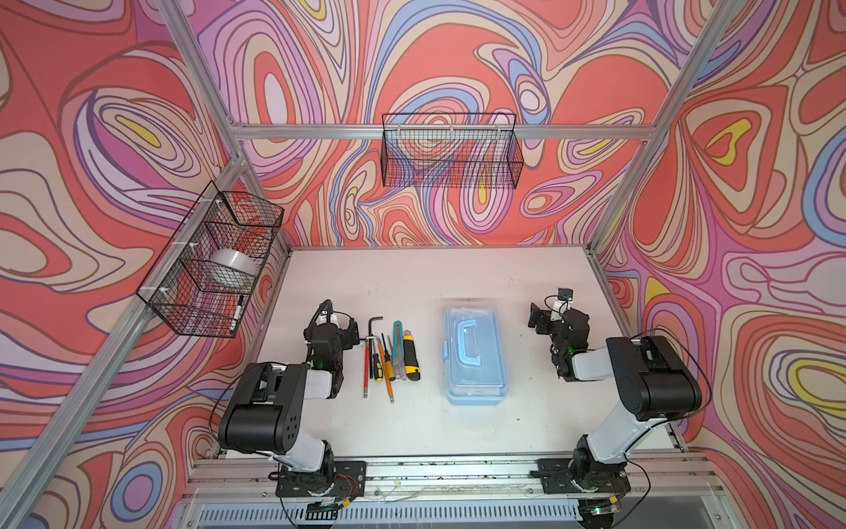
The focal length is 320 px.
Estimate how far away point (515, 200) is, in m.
1.142
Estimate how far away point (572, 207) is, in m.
1.163
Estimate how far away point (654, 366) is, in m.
0.553
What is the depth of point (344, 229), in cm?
121.6
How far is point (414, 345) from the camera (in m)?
0.966
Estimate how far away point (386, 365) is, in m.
0.914
